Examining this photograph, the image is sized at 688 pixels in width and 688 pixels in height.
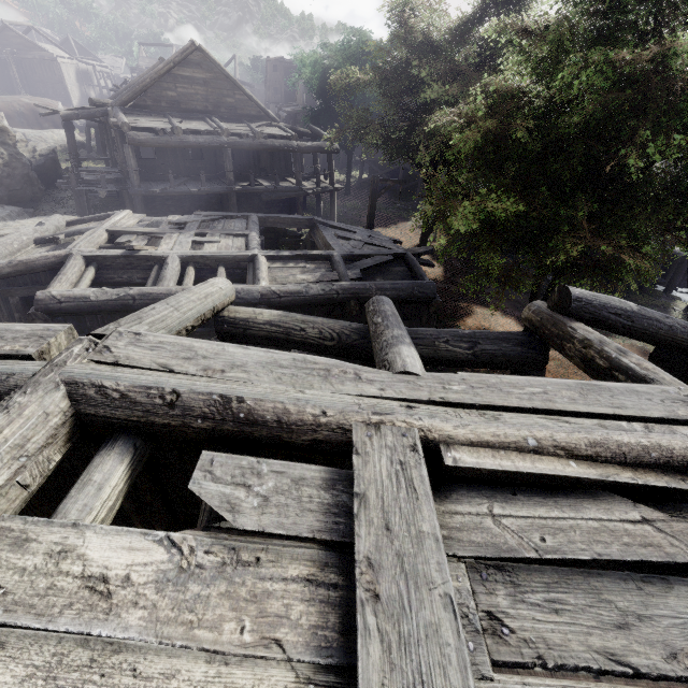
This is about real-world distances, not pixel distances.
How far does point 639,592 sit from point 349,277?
8.18 m

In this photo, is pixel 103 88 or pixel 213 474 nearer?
pixel 213 474

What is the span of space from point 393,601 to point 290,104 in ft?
170

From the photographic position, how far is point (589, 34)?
25.0 ft

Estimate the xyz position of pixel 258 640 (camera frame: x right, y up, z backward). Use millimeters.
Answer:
(-322, -1117, -1298)

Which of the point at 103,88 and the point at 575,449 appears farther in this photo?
the point at 103,88

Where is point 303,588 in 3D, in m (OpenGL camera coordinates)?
(-0.17, -1.03, -1.45)

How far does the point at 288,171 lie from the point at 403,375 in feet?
76.4

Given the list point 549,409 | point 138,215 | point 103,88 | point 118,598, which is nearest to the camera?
point 118,598

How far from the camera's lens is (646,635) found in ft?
4.67

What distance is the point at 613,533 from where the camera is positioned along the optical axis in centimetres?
173

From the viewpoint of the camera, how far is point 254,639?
1.30m

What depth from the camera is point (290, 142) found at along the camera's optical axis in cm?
1981

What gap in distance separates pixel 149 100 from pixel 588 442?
75.5ft

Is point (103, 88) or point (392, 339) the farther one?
point (103, 88)

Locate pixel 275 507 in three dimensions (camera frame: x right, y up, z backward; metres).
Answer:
(-0.34, -0.81, -1.70)

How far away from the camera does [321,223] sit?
1252 centimetres

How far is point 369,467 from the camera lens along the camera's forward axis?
1.79 metres

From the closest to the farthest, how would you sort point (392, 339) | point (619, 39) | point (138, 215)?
point (392, 339) < point (619, 39) < point (138, 215)

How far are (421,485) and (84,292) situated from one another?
26.6ft

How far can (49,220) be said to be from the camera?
1121cm

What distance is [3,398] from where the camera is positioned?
204cm

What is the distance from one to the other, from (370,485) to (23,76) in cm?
7106
